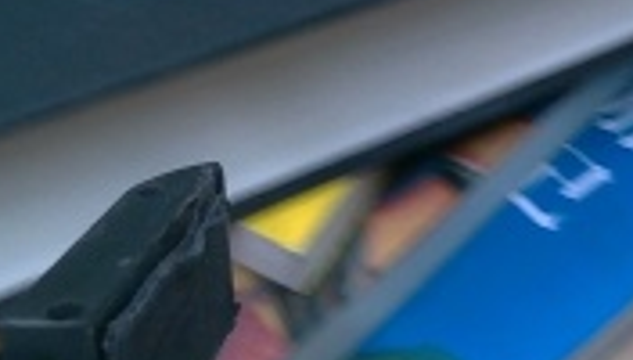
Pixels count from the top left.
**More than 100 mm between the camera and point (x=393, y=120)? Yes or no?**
yes

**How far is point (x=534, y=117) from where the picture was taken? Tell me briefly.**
The depth is 168 mm.

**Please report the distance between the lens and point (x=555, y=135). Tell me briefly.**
The camera is 177 mm from point (x=555, y=135).

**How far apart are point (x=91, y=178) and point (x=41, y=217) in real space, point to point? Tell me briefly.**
Somewhere around 9 mm.

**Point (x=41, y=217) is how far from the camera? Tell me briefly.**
Estimated at 126 mm.

